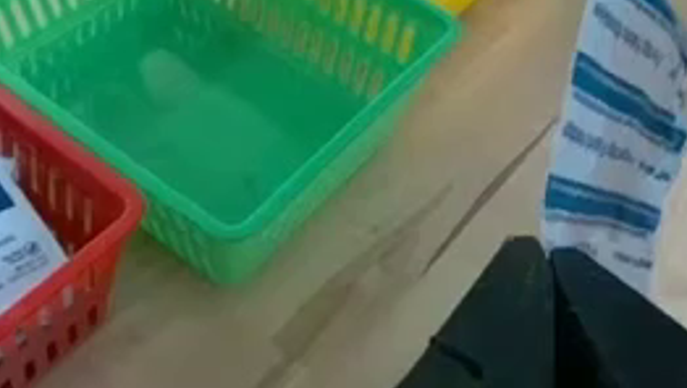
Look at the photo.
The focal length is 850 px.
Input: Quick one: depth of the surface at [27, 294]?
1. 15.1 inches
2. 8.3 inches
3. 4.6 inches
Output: 2
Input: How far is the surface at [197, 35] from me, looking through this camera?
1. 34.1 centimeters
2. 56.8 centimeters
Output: 1
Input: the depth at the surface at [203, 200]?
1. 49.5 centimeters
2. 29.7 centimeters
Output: 2
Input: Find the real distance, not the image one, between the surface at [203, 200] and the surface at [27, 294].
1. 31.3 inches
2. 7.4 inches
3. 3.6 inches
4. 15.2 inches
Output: 3
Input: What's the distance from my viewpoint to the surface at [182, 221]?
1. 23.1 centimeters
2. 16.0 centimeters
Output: 1
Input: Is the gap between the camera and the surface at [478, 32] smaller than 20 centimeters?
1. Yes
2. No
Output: 2
